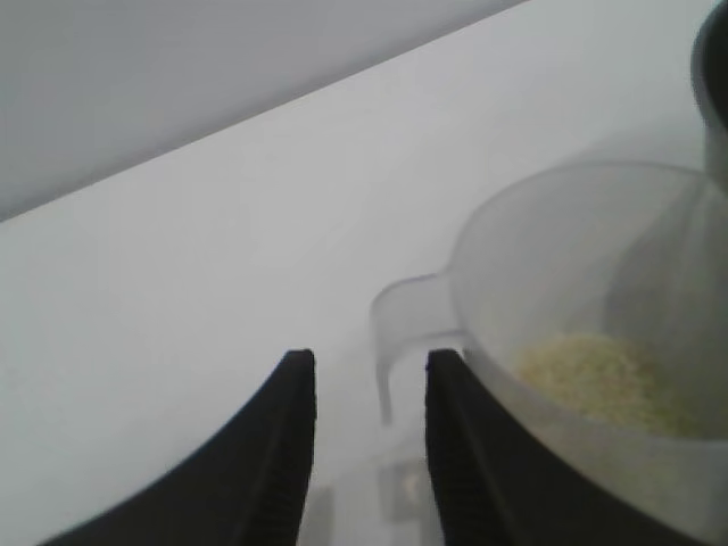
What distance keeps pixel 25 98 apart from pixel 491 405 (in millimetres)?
301

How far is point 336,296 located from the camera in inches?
8.99

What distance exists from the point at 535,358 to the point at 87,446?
15.3cm

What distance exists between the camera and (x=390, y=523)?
0.542 ft

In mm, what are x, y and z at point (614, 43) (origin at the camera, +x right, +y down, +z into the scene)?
(143, -126, 350)

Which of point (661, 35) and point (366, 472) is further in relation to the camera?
point (661, 35)

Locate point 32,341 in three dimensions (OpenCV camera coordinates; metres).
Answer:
(-0.136, 0.034, 0.234)

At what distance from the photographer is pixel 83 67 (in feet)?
1.004

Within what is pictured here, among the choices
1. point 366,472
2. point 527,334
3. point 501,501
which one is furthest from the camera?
point 527,334

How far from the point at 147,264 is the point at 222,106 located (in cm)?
13.6

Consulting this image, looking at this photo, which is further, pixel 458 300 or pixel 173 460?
pixel 458 300

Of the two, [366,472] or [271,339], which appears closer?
[366,472]

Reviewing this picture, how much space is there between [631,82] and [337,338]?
21.9 centimetres

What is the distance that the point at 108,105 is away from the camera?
32.2 cm

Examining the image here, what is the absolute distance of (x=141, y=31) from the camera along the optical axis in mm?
312

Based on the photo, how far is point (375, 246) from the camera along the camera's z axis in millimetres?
246

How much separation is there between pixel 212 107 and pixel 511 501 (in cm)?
32.7

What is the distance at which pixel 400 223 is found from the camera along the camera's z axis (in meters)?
0.255

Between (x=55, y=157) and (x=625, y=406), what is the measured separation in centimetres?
30.3

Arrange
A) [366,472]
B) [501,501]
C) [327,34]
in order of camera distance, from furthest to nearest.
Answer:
[327,34] → [366,472] → [501,501]

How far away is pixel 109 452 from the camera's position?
0.191m

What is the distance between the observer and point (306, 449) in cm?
10.8

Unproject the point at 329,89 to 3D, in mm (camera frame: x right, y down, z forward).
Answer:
(-27, -103, 360)
